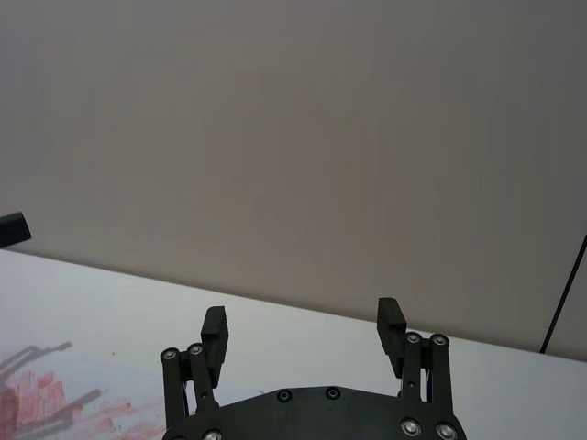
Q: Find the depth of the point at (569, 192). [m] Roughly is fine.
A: Maybe 0.31 meters.
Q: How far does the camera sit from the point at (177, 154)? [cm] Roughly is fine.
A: 42 centimeters or so.
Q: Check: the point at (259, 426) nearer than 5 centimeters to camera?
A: nope
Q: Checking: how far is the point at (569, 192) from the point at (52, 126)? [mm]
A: It's about 579 millimeters.
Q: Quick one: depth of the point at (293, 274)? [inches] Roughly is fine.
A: About 18 inches.
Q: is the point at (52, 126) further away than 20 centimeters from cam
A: yep
